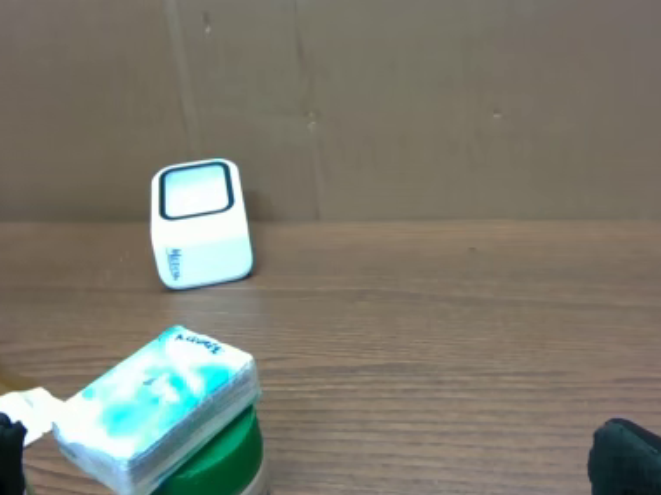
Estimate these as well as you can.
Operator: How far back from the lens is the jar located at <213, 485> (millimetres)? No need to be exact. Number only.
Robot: 232
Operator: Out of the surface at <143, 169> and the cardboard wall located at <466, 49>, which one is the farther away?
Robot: surface at <143, 169>
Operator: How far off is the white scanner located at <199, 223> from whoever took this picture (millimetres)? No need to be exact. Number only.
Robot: 523
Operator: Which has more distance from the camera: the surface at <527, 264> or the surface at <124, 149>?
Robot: surface at <124, 149>
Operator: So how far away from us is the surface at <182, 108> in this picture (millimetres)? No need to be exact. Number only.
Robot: 639
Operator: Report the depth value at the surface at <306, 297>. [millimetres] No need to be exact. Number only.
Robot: 503
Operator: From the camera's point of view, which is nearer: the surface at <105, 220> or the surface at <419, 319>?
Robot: surface at <419, 319>
